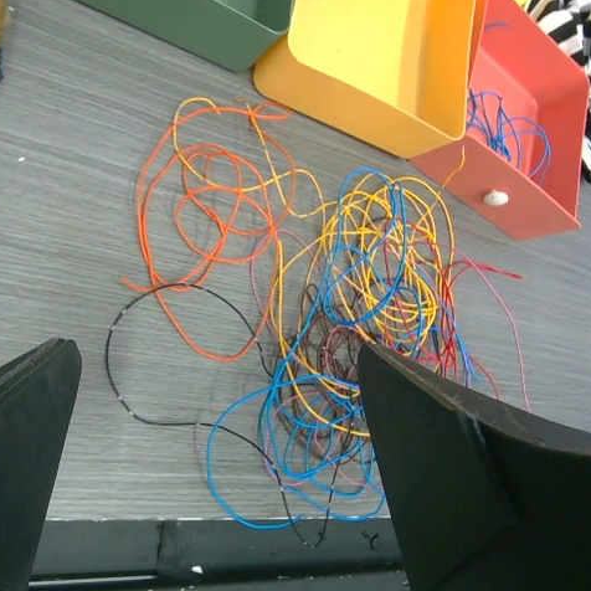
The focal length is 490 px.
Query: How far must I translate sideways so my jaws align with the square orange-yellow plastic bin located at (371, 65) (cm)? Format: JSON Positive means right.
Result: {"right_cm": 14.2}
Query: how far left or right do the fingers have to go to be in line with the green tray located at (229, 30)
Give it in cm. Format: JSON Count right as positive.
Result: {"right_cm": 0.6}
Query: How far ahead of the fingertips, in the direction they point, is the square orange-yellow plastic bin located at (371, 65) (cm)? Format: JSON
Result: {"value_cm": 37.7}
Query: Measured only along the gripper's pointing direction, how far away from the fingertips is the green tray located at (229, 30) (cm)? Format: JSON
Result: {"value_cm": 28.1}
